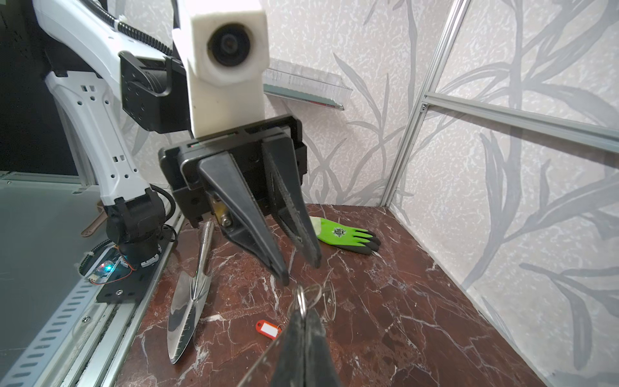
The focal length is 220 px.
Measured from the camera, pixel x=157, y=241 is 46.3 cm away.
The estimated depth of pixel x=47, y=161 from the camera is 63.5 cm.
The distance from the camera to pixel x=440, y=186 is 67.8 cm.
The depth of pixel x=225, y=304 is 41.9 cm.
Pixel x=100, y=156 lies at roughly 34.8 cm from the camera.
